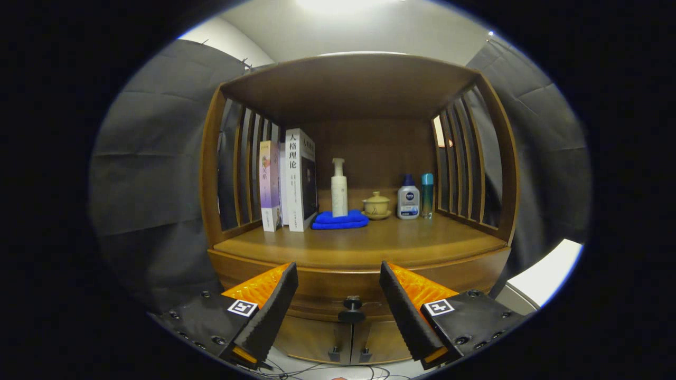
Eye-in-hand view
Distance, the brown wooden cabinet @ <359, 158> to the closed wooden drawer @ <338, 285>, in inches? 17.4 inches
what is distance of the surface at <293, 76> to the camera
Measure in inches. 9.8 inches
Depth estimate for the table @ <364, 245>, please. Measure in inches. 11.3 inches
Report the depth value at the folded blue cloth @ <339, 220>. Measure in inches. 15.8 inches
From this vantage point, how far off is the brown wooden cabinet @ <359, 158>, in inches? 21.4 inches
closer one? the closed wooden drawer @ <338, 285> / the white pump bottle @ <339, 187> the closed wooden drawer
